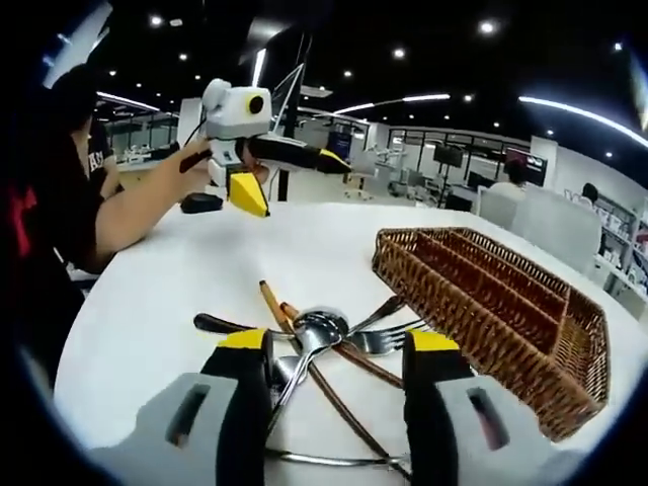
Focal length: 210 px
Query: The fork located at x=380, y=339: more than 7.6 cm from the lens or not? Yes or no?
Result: Yes
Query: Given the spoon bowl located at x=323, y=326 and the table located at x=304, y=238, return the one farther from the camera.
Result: table
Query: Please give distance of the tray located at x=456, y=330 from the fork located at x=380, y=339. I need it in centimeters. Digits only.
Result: 7.0
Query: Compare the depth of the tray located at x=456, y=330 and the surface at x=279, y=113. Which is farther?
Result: surface at x=279, y=113
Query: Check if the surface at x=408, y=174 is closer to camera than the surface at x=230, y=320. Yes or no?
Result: No
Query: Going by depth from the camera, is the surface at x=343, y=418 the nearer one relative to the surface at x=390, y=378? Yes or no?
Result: Yes
